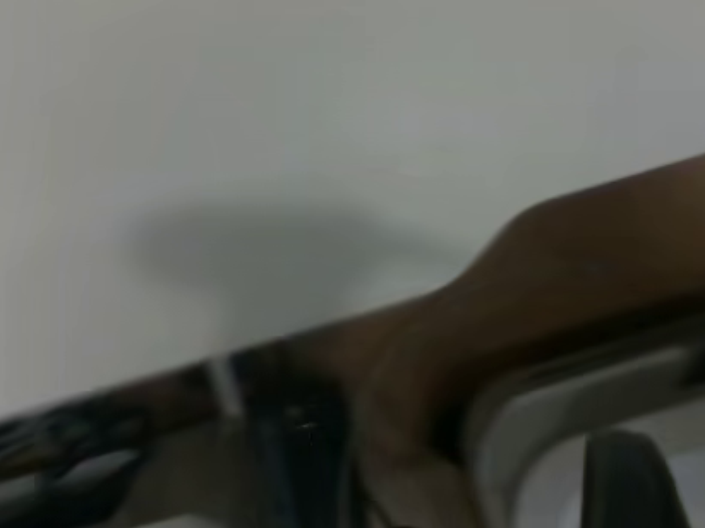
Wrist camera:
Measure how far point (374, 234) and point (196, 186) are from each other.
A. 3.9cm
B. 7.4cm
B. 7.4cm
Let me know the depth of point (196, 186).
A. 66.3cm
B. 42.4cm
B. 42.4cm
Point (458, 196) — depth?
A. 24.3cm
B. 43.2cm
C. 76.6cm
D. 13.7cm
B. 43.2cm
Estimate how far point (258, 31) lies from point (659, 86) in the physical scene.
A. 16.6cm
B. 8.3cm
A. 16.6cm
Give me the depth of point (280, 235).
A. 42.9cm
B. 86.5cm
A. 42.9cm
